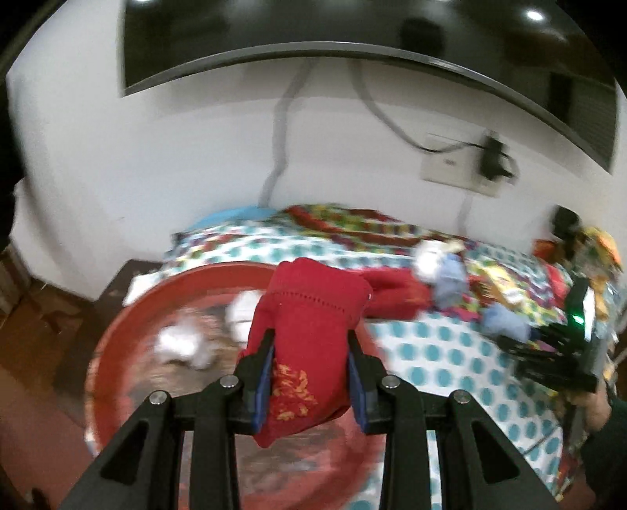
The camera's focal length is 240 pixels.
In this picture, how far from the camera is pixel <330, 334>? 11.0 centimetres
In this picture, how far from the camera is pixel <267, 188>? 42.3 centimetres
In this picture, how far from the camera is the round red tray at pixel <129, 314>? 23.9 centimetres
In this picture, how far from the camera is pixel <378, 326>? 28.2 centimetres
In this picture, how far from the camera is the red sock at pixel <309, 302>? 11.4 centimetres
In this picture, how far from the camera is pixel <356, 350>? 10.0 centimetres
